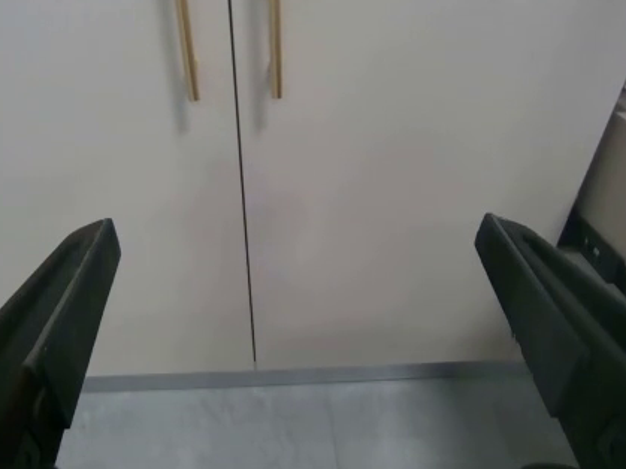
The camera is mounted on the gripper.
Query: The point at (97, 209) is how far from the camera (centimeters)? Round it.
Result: 56 centimeters
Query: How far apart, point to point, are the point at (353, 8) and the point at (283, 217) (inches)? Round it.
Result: 10 inches
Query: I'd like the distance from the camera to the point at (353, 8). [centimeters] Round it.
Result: 47 centimeters
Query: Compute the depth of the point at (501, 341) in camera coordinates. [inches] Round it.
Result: 32 inches
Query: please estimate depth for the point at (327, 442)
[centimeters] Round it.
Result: 80 centimeters
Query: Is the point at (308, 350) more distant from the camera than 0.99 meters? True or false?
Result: False
